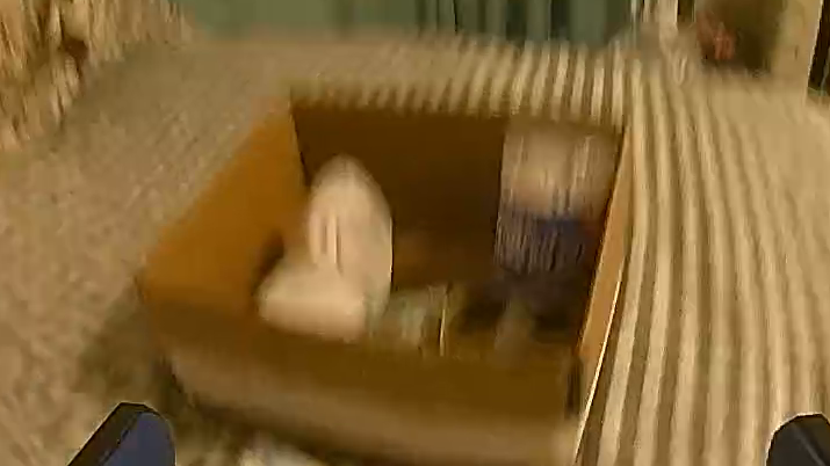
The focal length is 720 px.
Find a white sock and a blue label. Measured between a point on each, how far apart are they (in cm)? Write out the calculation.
White sock: pixel (329, 256), depth ≈ 37.6 cm
Blue label: pixel (549, 205), depth ≈ 37.7 cm
Gap in the image plane ≈ 12.0 cm
Depth gap = 37.7 - 37.6 = 0.1 cm
Distance = √(gap in the image plane² + depth gap²) = √(12.0² + 0.1²) = 12.0 cm
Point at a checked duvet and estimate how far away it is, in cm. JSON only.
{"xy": [763, 355], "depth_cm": 39.0}
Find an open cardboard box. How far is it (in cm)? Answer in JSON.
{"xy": [356, 378], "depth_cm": 30.7}
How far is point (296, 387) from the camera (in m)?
0.324
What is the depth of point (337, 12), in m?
1.809
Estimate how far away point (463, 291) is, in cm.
41.3
